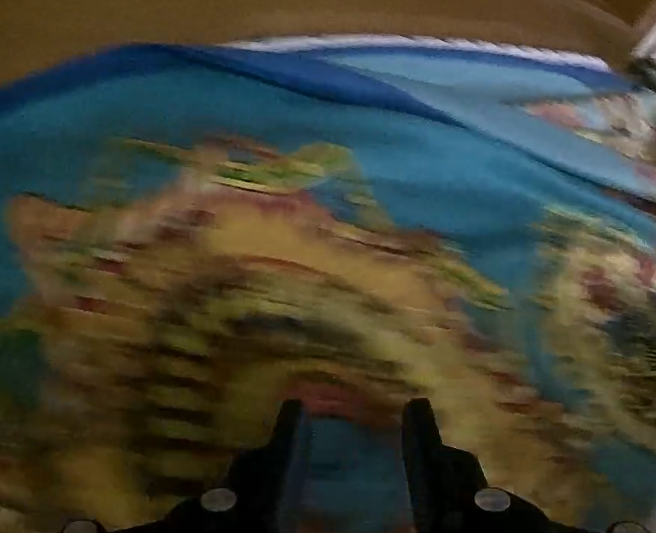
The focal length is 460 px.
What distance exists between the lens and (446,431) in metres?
0.160

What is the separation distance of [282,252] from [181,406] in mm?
73

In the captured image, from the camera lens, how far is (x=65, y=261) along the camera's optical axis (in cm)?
14.8

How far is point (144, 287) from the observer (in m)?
0.154

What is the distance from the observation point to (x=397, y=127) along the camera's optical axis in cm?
25.5

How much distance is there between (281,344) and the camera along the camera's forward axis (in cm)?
16.0

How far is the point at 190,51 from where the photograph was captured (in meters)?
0.220

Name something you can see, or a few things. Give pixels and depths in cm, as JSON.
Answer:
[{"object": "wooden headboard", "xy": [61, 10], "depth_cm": 17.4}, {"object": "teal cloth", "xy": [225, 211], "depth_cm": 18.2}]

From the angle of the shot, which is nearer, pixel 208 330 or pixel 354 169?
pixel 208 330

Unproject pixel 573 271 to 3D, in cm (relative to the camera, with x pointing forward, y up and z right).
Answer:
(24.0, -0.1, 14.2)

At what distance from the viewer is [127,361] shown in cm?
13.8

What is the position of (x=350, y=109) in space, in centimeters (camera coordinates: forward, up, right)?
(24.7, 8.8, 1.2)

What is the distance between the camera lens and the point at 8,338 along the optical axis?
0.415 feet

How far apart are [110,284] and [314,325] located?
0.076m

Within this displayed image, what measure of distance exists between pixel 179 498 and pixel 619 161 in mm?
387

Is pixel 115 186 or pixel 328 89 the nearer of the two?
pixel 115 186

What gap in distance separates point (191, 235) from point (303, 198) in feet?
0.176
